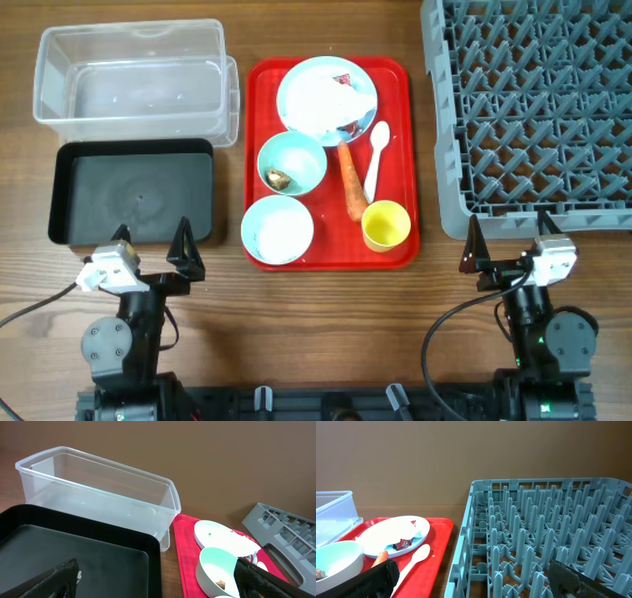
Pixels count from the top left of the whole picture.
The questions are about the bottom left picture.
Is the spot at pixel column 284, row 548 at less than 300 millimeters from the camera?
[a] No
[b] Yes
a

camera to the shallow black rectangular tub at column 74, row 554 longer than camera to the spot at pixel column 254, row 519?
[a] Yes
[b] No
b

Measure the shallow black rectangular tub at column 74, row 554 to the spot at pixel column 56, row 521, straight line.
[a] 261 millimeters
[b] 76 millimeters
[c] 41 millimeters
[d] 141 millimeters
b

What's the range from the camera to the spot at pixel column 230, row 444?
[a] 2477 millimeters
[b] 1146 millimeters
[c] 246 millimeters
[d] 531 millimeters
d

